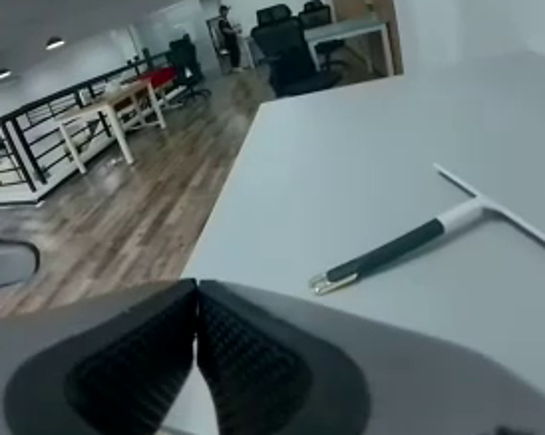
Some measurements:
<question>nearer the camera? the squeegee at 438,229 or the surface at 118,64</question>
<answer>squeegee at 438,229</answer>
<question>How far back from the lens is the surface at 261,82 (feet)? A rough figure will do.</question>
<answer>16</answer>
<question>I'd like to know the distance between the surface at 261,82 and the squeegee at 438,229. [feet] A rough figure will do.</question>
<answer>16</answer>
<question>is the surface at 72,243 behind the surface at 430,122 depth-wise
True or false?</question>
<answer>true</answer>
